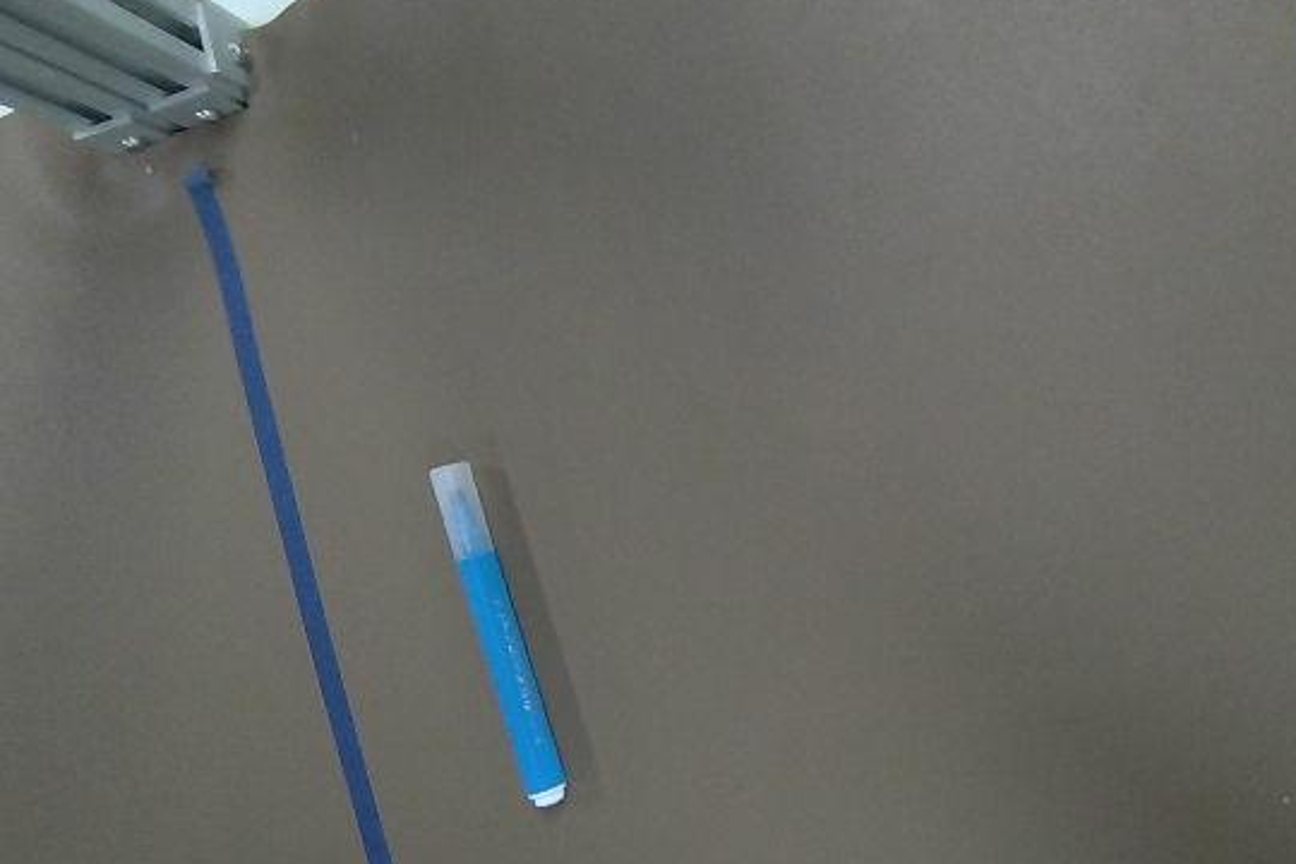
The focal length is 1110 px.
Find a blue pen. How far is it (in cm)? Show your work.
Location: (462, 510)
Edge pixels: (449, 466), (551, 804)
Span in the image = √((551 − 449)² + (804 − 466)²) = 353 px
True span ≈ 13.2 cm
Depth = focal length × true span ÷ span in the image = 1110 × 13.2 ÷ 353 = 41.5 cm
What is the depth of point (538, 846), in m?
0.427
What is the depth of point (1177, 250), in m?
0.369
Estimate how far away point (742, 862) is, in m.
0.412
